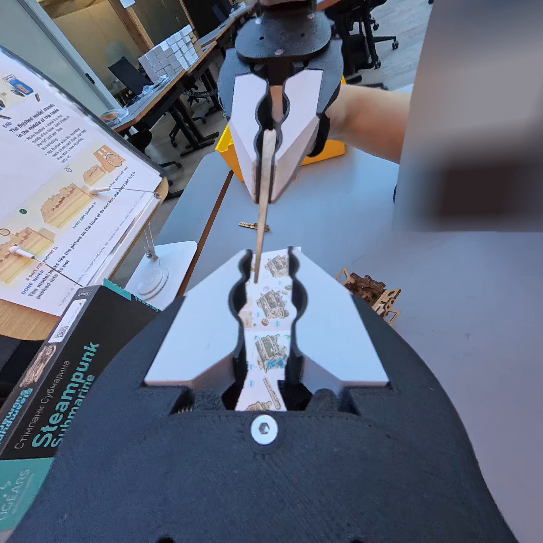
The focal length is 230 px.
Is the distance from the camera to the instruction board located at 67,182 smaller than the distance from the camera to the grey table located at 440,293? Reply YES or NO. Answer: NO.
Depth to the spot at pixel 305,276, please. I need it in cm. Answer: 10.6 centimetres.
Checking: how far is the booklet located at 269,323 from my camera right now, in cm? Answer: 33.3 centimetres.
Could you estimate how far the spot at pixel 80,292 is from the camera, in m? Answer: 0.247 metres.
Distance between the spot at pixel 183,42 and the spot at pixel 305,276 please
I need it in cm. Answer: 368.2 centimetres.
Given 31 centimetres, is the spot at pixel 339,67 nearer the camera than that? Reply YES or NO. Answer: YES.
